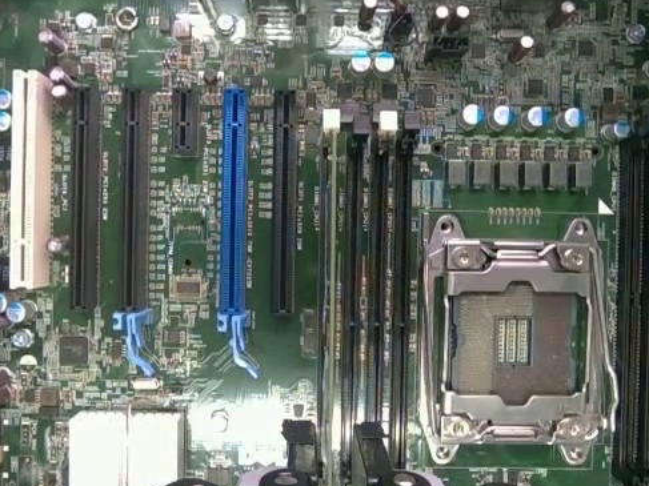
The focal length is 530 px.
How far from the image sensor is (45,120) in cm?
20.7

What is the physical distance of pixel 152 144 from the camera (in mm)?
216

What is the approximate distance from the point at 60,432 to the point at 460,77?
0.22 meters

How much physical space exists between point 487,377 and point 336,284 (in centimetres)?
7.3

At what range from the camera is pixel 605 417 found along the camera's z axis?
0.22 m

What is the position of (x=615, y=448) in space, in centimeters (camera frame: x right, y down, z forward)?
(12.1, 8.6, 22.0)

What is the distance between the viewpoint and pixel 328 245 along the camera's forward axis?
217mm

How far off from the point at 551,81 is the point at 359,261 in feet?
0.36

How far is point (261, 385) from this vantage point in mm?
218

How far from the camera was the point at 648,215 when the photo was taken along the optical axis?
0.721ft

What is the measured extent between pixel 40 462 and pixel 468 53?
0.816 ft

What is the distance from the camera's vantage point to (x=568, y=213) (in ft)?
0.73

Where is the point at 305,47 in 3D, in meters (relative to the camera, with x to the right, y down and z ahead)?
(-0.008, -0.082, 0.218)

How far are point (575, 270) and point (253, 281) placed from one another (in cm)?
13.2

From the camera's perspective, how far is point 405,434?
218 millimetres

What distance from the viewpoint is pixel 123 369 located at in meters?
0.22

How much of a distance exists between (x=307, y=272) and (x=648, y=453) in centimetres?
16.1

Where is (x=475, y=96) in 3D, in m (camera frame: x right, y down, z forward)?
(0.063, -0.061, 0.221)
